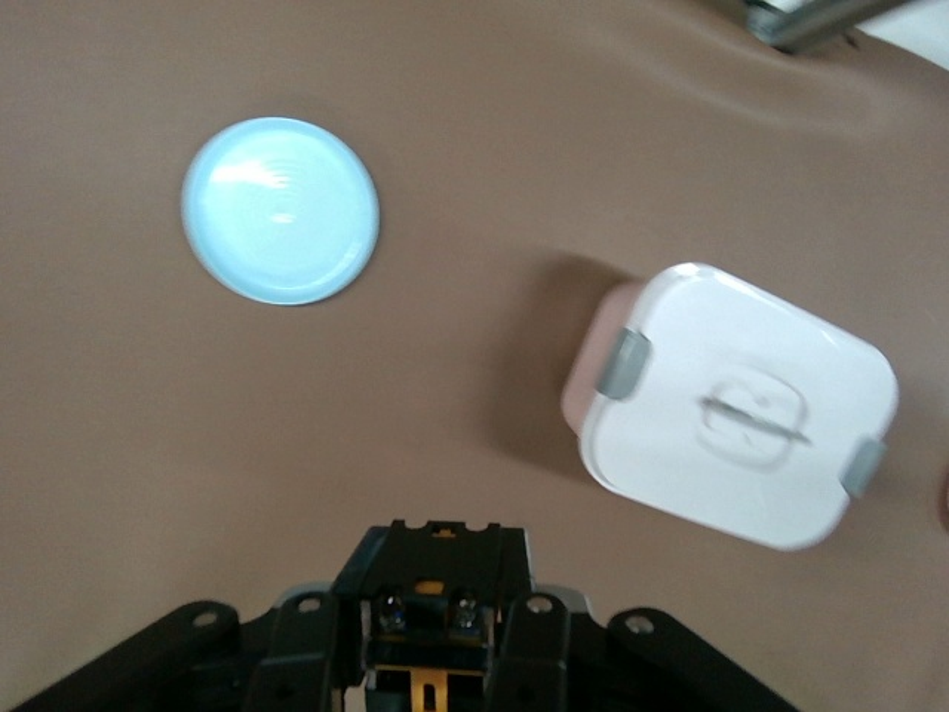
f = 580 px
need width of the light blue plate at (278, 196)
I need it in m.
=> Around 0.194 metres across.
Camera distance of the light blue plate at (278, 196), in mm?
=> The depth is 592 millimetres.
